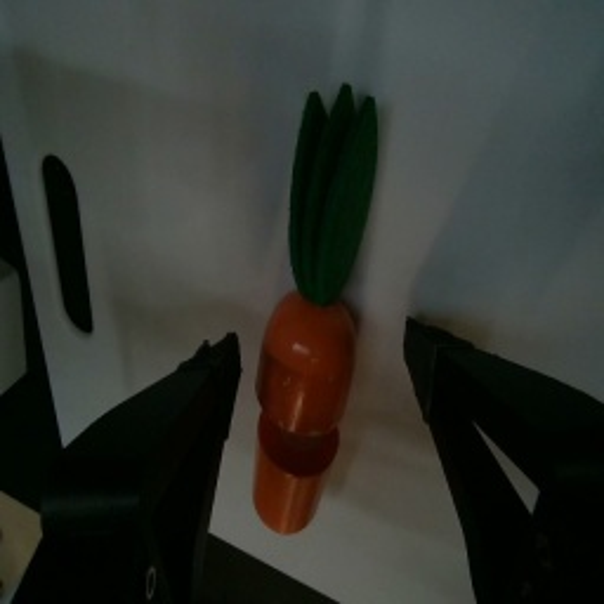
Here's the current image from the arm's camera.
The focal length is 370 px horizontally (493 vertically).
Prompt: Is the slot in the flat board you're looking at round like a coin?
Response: No, the slot is long and narrow with rounded ends.

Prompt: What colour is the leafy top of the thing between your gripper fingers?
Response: The leafy top is green.

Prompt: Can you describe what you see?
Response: In dim light, a toy carrot with a leafy top and a separated lower piece lies on a pale board with a slot in it, between my two dark gripper fingers.

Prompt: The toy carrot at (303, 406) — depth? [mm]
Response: 115

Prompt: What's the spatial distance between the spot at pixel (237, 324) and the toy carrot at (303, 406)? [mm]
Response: 44

